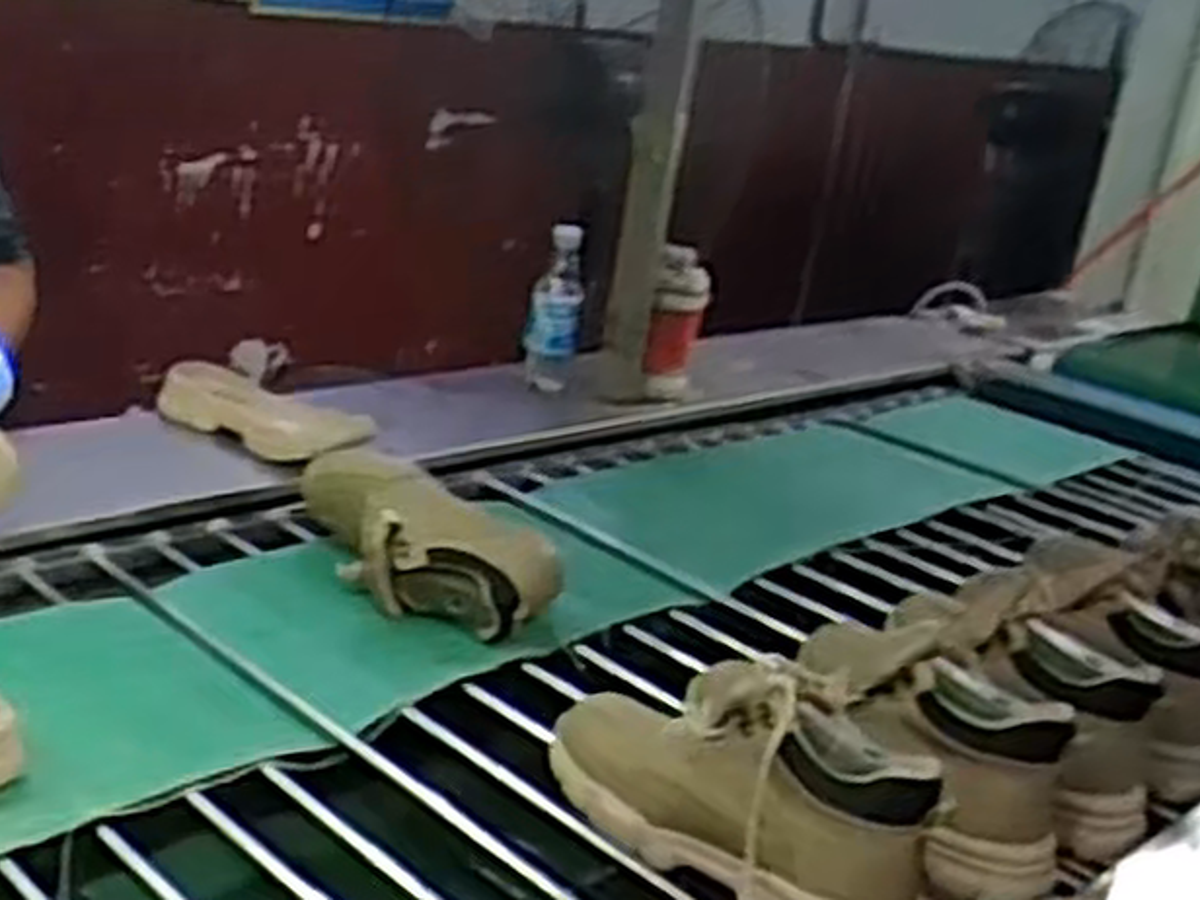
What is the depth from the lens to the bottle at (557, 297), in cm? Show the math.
Opposite edges: (571, 223), (543, 392)
Actual size across the view ≈ 21.5 cm
Size in the image = √((571 - 543)² + (392 - 223)²) = 171 px
Focal length ≈ 1530 px
Depth = focal length · actual size / size in the image = 1530 · 21.5 / 171 = 192.4 cm
